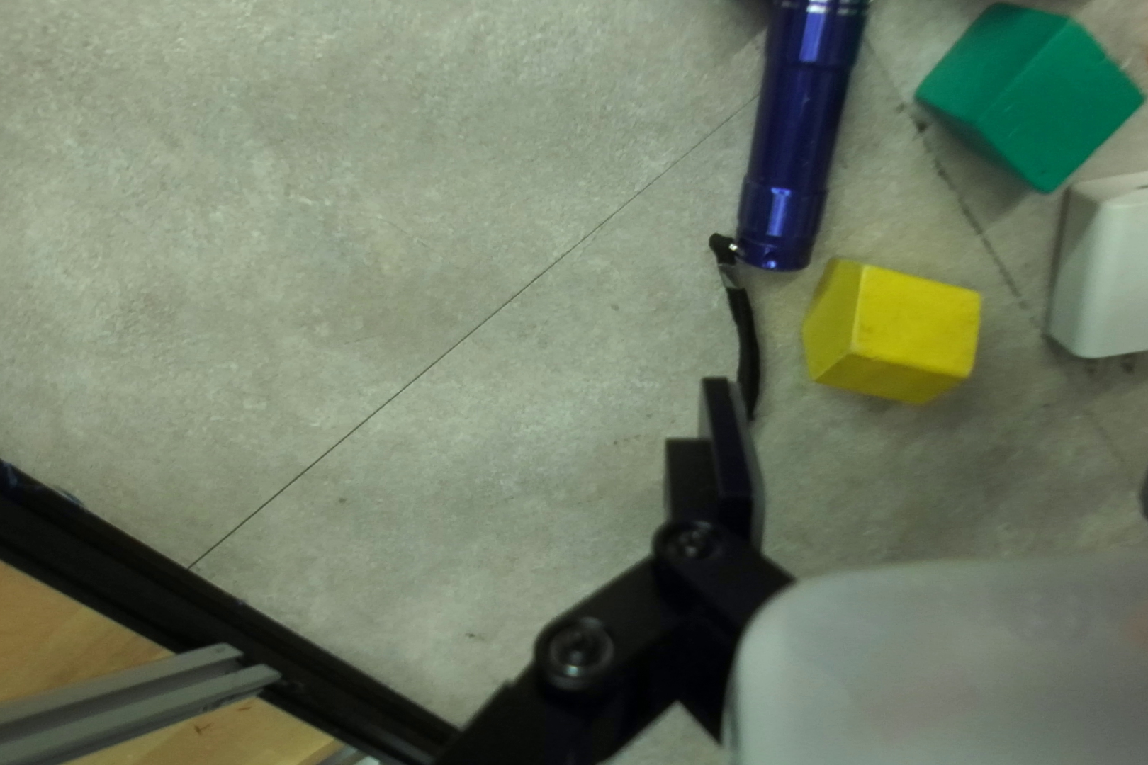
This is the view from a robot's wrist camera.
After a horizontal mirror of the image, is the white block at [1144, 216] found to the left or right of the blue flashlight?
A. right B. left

B.

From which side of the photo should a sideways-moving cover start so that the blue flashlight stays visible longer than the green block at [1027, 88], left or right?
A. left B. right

B.

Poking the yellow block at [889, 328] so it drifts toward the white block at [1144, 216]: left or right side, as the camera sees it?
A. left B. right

A.

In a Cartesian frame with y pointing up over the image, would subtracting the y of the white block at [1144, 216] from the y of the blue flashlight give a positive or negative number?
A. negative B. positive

B.

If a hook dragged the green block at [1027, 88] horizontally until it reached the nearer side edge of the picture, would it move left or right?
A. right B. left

A.

